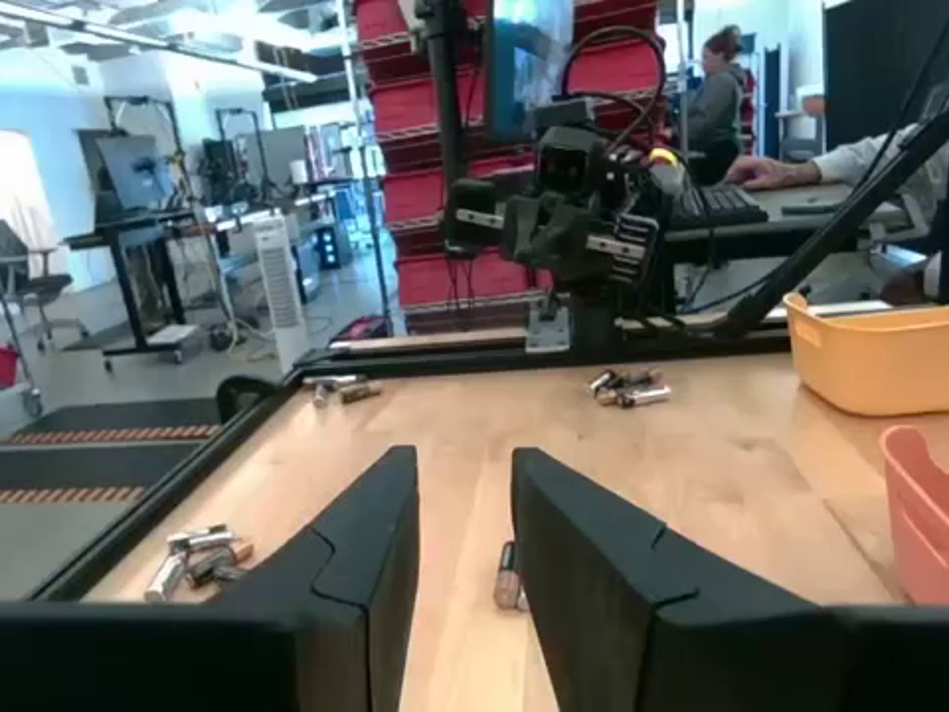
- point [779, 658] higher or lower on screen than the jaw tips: lower
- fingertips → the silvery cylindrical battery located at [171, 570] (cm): 38.8
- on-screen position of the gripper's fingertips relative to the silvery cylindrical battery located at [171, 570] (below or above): above
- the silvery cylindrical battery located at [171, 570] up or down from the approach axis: down
